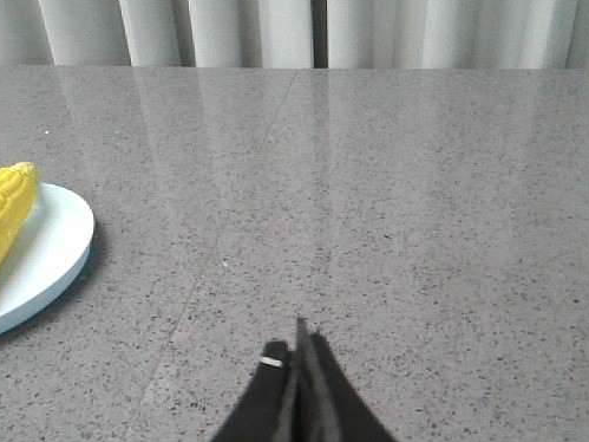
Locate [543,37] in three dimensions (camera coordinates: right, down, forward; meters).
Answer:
(0.282, -0.208, 0.669)

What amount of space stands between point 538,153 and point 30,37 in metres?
0.661

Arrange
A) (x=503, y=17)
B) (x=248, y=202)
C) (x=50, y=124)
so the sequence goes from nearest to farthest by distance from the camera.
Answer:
(x=248, y=202), (x=50, y=124), (x=503, y=17)

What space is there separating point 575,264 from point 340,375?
335 millimetres

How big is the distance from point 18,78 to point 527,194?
628mm

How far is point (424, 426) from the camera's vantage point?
285 millimetres

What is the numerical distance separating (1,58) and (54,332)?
59.6 cm

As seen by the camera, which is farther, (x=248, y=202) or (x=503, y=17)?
(x=503, y=17)

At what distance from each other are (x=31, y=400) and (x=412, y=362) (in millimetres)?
205

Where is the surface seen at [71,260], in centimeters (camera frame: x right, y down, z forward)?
(-15.2, 2.7, 39.5)

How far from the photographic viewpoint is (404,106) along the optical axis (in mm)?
614

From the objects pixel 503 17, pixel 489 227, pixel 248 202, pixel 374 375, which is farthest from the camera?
pixel 503 17

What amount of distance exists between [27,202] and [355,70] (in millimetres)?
430

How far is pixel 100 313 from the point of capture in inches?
14.30

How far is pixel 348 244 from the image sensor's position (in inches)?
16.27

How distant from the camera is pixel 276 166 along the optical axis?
1.691 ft

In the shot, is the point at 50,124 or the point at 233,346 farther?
the point at 50,124

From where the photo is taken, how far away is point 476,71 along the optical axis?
691mm

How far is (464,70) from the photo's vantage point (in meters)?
0.697

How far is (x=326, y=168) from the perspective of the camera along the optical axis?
1.671ft

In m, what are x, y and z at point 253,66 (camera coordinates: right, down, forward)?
(-0.055, -0.205, 0.775)

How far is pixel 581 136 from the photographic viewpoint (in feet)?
1.758

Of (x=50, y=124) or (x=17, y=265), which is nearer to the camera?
(x=17, y=265)
